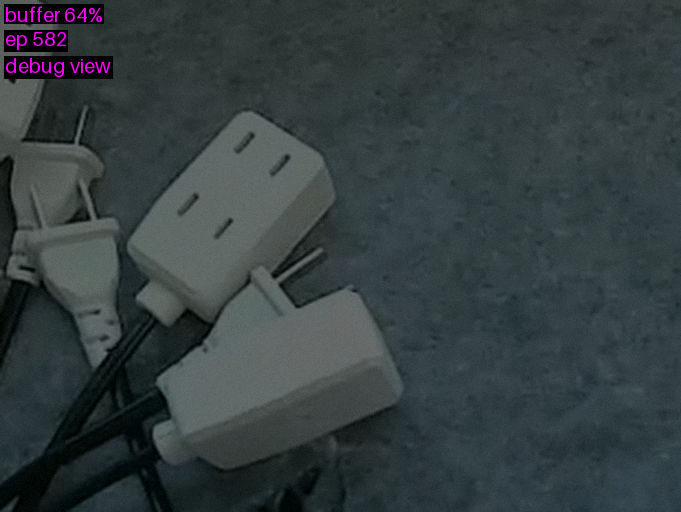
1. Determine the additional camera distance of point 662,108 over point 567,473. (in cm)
Roughly 5.7 cm farther from the camera.
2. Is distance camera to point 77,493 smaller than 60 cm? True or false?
true
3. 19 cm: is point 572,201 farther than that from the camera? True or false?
true
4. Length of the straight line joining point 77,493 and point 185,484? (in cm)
approx 2.7 cm
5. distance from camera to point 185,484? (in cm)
Maybe 26.0 cm.
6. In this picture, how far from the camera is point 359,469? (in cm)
It's 25.1 cm away.
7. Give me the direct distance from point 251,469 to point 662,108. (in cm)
About 16.1 cm.
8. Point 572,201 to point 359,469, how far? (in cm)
That's roughly 10.0 cm.
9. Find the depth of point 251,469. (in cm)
It's about 25.8 cm away.
